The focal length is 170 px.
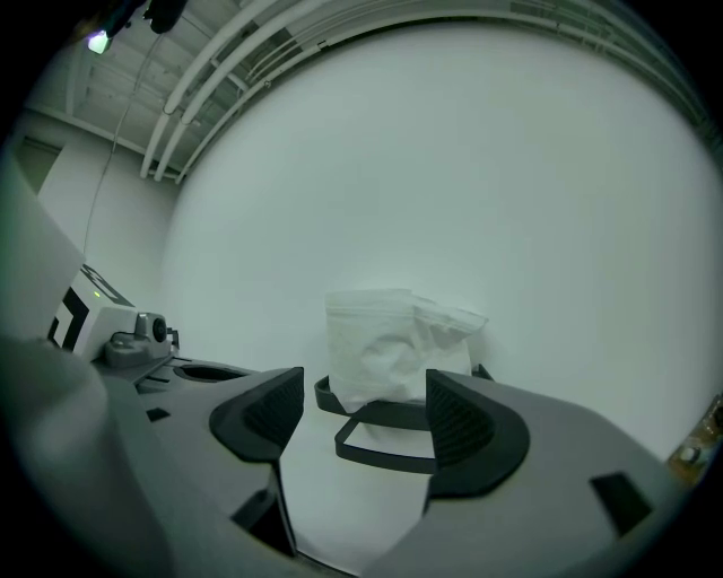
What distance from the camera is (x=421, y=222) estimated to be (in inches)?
8.90

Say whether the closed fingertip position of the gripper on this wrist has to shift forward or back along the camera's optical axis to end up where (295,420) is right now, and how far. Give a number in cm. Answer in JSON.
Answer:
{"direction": "back", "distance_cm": 3.1}

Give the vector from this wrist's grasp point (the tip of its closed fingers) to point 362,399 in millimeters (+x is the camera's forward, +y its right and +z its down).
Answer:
(17, 6, 39)

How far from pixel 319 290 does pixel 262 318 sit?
0.16 meters

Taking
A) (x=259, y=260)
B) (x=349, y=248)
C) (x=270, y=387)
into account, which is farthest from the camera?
(x=259, y=260)

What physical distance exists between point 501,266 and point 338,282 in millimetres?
229

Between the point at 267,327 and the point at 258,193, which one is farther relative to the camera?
the point at 258,193

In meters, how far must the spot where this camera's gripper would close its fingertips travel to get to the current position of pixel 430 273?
0.16

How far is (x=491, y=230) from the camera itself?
0.19 meters

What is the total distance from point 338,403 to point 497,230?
274mm

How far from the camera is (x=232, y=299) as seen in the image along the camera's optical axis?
37.7 centimetres

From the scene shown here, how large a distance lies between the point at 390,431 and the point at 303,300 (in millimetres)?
251

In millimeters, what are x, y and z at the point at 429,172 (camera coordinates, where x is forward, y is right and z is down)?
(229, 105, -180)

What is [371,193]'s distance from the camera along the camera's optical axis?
262 millimetres

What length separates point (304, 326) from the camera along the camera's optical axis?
27.8cm

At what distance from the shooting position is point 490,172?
19.3 cm

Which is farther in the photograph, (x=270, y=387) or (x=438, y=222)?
(x=438, y=222)

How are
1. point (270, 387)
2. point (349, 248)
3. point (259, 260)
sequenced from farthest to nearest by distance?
1. point (259, 260)
2. point (349, 248)
3. point (270, 387)

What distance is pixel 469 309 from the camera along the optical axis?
190mm

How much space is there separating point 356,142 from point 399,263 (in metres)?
0.28

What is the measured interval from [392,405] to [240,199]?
0.65m

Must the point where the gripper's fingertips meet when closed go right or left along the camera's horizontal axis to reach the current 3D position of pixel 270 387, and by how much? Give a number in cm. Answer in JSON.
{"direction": "left", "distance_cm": 3.0}

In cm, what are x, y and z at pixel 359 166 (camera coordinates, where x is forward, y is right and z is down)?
(27.9, -0.6, -22.3)

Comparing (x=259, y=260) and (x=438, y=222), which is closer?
(x=438, y=222)

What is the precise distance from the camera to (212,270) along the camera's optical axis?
0.45 meters

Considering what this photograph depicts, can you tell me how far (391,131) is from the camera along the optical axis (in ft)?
0.87

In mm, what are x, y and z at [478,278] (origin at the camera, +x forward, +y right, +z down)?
(191, 145, -10)
